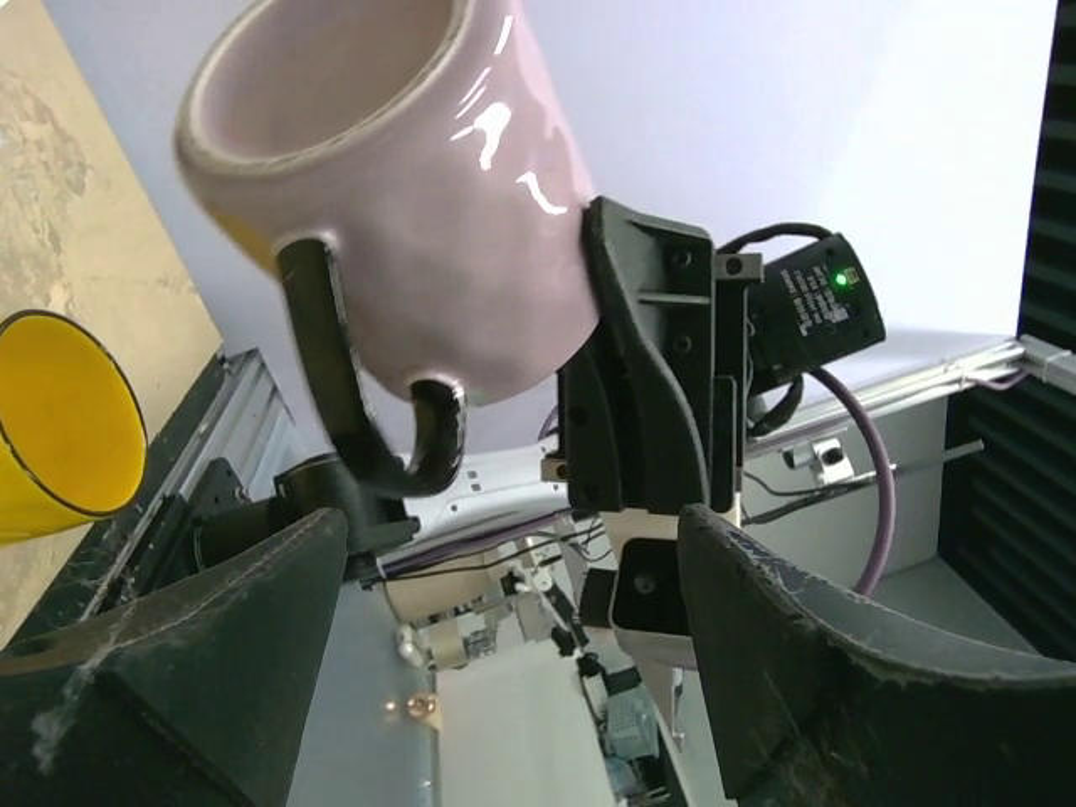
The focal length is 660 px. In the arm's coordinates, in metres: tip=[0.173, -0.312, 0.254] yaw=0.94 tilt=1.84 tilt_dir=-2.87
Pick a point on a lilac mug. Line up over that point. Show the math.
Lilac mug: pixel (379, 147)
Going straight down, the gripper lands: left of the image
Error right in the image ~ -0.072 m (measured parallel to the ground, though from here the point appears right of the landing spot)
Error up in the image ~ -0.037 m
Image right, in the arm's axes = (cos(yaw), sin(yaw)) = (cos(0.94), sin(0.94)) = (0.590, 0.808)
Image up, in the arm's axes = (-sin(yaw), cos(yaw)) = (-0.808, 0.590)
Move = error right * image right + error up * image up = -0.072 * (0.590, 0.808) + (-0.037) * (-0.808, 0.590) = (-0.013, -0.080) m
New position = tip + move = (0.173, -0.312) + (-0.013, -0.080) = (0.160, -0.392) m
Length of the move = sqrt((-0.013)**2 + (-0.080)**2) = 0.081 m
Lined up already (within 0.02 m)? 0.081 >= 0.02, so no
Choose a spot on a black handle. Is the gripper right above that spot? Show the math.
Black handle: pixel (308, 264)
Going straight down, the gripper lands: left of the image
Error right in the image ~ -0.060 m (measured parallel to the ground, though from here the point appears right of the landing spot)
Error up in the image ~ -0.029 m
Image right, in the arm's axes = (cos(yaw), sin(yaw)) = (cos(0.94), sin(0.94)) = (0.590, 0.808)
Image up, in the arm's axes = (-sin(yaw), cos(yaw)) = (-0.808, 0.590)
Move = error right * image right + error up * image up = -0.060 * (0.590, 0.808) + (-0.029) * (-0.808, 0.590) = (-0.012, -0.066) m
New position = tip + move = (0.173, -0.312) + (-0.012, -0.066) = (0.161, -0.378) m
Length of the move = sqrt((-0.012)**2 + (-0.066)**2) = 0.067 m
Lined up (within 0.02 m)? 0.067 >= 0.02, so no
